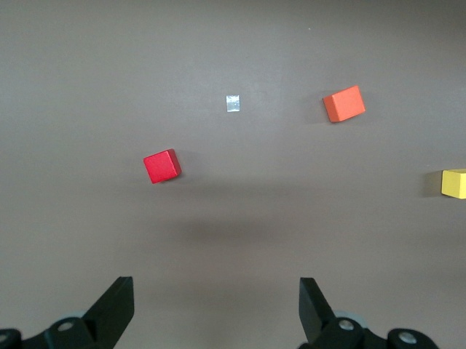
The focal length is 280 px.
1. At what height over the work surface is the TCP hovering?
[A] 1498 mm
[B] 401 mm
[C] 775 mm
[B] 401 mm
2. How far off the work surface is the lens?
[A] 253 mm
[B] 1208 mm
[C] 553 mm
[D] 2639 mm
[C] 553 mm
